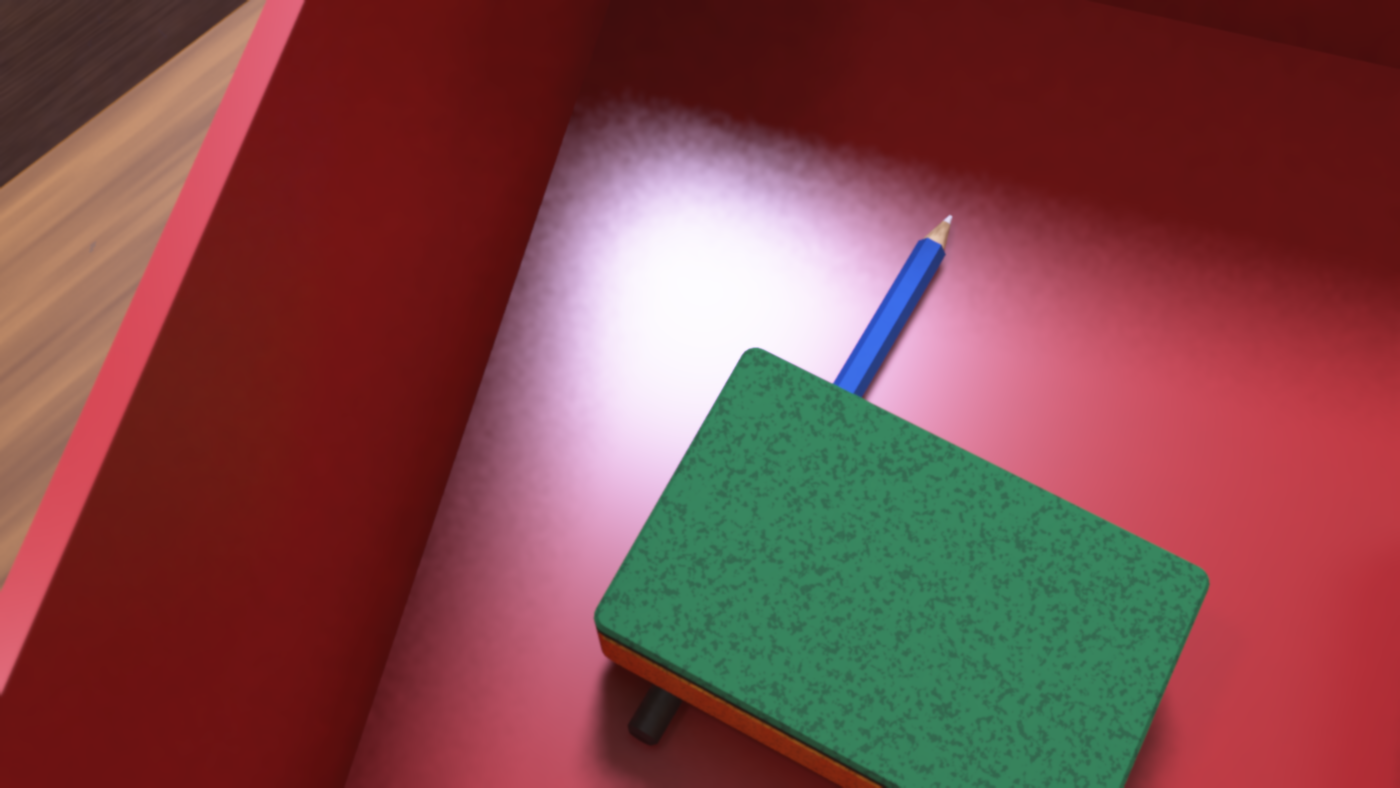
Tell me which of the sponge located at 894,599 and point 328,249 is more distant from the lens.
sponge located at 894,599
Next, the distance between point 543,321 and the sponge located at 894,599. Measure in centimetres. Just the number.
11.6
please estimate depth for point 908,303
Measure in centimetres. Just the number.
36.4
